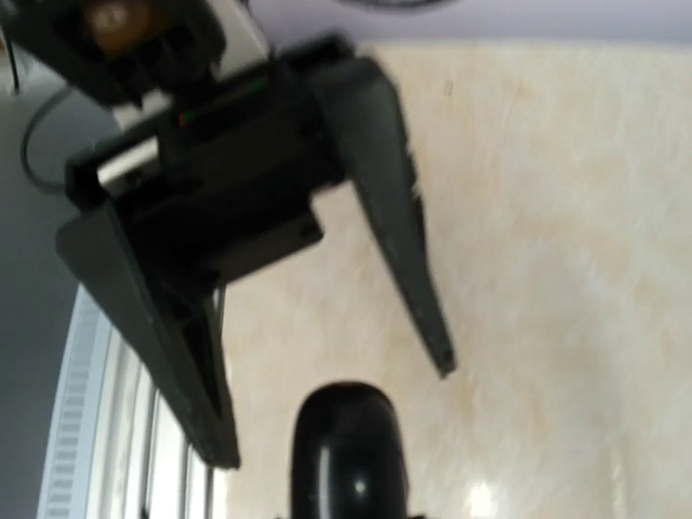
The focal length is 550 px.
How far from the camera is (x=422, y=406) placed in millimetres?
390

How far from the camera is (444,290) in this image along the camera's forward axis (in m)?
0.44

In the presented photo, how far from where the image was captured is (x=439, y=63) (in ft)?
2.00

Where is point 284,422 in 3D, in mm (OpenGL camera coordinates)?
(-40, -117, -388)

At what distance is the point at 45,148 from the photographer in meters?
0.56

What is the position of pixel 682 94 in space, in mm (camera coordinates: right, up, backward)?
(406, 196, -577)

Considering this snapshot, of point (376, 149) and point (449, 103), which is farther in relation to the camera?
point (449, 103)

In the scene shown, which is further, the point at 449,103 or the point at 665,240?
the point at 449,103

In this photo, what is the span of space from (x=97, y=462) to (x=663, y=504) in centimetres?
41.0

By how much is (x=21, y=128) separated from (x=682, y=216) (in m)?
0.71

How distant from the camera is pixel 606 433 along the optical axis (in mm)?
371

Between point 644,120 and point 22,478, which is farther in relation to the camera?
point 644,120

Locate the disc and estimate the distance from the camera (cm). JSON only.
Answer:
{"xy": [347, 449], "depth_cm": 9.0}

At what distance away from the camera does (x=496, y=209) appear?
1.601 ft

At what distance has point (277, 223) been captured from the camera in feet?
0.60

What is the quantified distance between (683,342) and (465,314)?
18.6cm

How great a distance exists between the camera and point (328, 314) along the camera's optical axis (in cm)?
43.5

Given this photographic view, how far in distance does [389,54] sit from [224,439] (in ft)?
1.85
